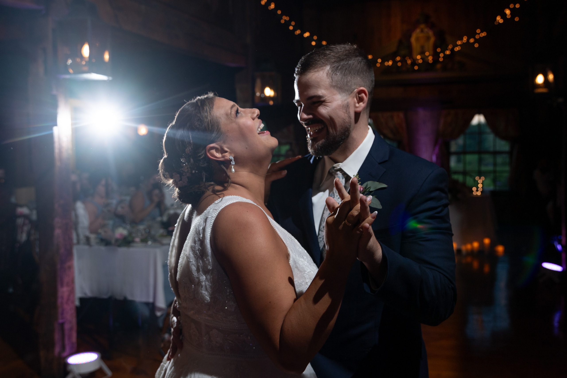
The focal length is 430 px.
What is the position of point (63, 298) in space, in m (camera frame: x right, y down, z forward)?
(-1.79, 0.89, 3.52)

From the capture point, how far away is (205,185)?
1389mm

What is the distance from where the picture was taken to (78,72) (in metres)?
3.28

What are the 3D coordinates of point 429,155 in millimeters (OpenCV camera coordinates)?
(3759, -862, 11141)

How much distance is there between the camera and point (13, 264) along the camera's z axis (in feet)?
17.1

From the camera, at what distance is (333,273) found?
1022 millimetres

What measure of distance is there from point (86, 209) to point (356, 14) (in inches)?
361

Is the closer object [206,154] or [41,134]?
[206,154]

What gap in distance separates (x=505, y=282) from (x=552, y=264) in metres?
0.66

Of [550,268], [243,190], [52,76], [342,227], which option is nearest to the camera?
[342,227]

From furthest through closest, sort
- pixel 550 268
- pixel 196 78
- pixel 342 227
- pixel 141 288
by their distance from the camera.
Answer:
pixel 196 78
pixel 550 268
pixel 141 288
pixel 342 227

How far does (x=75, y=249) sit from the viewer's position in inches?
164

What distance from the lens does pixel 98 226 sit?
461 centimetres

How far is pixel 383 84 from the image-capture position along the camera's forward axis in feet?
35.4

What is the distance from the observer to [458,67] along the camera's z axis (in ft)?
34.5

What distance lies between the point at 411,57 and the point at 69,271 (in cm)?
941

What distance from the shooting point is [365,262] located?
112 centimetres

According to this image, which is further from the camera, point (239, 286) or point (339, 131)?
point (339, 131)

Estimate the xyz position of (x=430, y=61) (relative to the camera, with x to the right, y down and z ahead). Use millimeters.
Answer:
(3525, -3058, 10398)

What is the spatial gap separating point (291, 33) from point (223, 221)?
31.4ft

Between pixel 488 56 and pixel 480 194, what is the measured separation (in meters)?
3.92

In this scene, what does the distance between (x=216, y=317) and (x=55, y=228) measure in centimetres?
274

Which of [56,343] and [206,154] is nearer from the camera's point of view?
[206,154]
